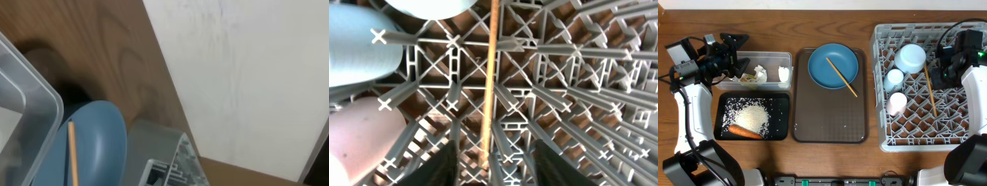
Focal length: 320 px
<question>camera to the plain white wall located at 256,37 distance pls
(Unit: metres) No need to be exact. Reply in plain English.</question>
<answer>0.55 m or so.</answer>
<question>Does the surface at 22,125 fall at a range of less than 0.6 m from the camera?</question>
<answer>Yes</answer>
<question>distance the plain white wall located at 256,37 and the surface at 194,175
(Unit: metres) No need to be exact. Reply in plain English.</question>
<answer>Around 0.38 m, point to point.</answer>
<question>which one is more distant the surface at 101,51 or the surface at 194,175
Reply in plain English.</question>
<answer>The surface at 194,175 is the more distant one.</answer>
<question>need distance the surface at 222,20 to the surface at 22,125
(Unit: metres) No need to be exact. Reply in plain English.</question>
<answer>Looks like 0.38 m.</answer>
